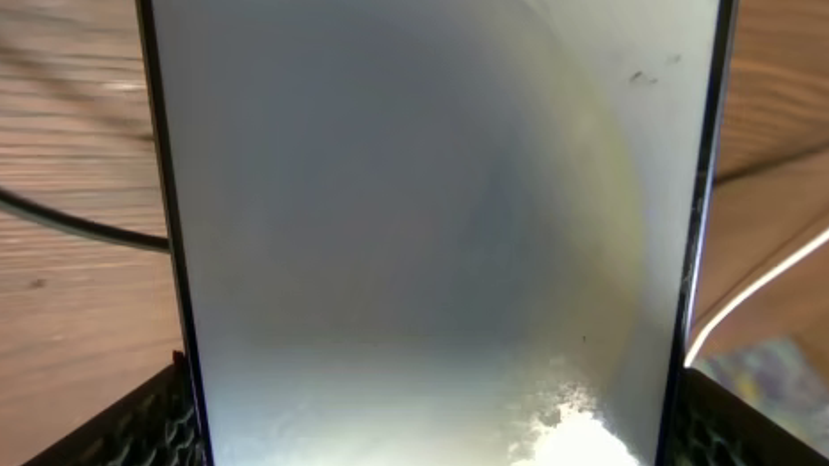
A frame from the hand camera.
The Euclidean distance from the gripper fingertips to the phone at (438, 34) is 5.8 cm.
